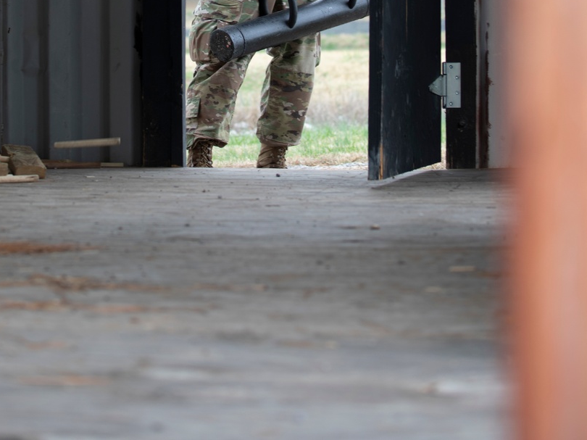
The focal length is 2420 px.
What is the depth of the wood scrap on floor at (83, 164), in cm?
1047.7
